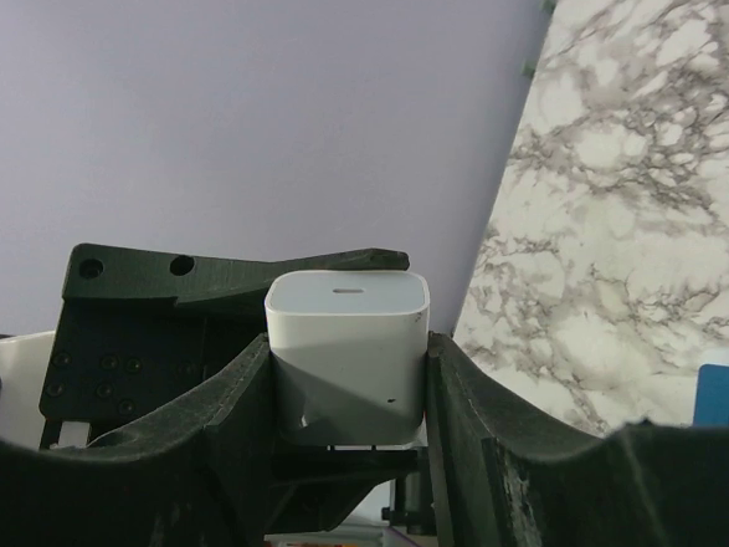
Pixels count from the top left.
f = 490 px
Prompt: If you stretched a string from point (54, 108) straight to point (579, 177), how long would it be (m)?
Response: 0.666 meters

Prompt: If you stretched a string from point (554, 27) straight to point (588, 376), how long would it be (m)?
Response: 0.511 meters

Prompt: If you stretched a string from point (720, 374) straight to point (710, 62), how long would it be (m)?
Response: 0.317 meters

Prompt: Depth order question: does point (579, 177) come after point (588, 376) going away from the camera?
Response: Yes

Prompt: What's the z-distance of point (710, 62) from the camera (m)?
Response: 0.433 meters

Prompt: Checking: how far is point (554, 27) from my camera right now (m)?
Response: 0.699 meters

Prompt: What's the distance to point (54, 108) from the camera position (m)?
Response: 0.638 meters

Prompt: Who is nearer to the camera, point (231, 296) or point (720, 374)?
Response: Point (231, 296)

